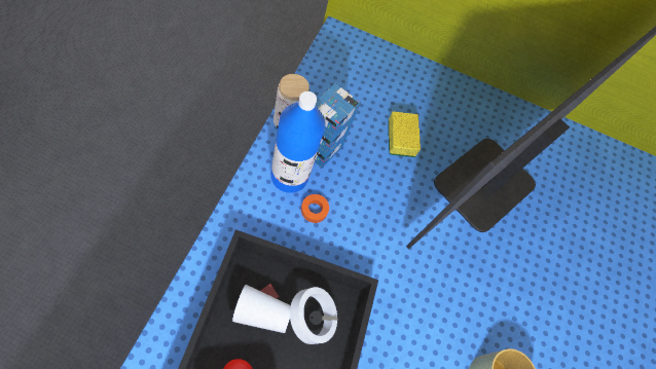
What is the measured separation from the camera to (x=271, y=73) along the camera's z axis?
2.13 meters

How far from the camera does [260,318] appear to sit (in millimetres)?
910

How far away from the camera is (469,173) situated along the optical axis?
3.966 feet

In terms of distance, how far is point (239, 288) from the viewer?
1.00 metres

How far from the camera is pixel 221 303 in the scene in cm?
98.6

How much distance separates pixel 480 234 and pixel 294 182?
0.45 metres

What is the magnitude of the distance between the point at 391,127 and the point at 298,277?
0.43 m

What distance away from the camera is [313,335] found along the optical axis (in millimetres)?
912

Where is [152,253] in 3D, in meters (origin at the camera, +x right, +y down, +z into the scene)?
(-0.615, 0.241, 1.716)

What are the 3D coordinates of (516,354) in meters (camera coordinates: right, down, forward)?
(0.352, 0.316, 0.962)

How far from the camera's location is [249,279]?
40.01 inches

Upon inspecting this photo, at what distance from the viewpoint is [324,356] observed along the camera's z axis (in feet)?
3.22

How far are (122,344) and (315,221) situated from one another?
90.8 cm

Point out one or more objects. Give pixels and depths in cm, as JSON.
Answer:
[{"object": "box", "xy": [336, 121], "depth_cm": 98.7}, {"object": "bottle", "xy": [297, 144], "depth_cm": 91.6}]
